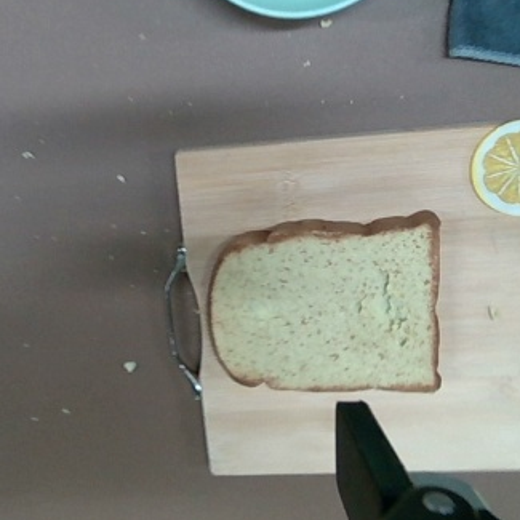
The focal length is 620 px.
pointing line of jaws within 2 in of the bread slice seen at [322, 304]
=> Nope
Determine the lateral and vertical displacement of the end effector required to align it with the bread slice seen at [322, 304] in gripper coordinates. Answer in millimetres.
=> Right by 95 mm, down by 45 mm
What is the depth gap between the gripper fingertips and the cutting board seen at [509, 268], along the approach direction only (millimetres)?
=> 218 mm
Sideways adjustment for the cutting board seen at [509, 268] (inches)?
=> Right by 8.2 in
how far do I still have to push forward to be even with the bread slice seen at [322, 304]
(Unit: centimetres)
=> 23.4 cm
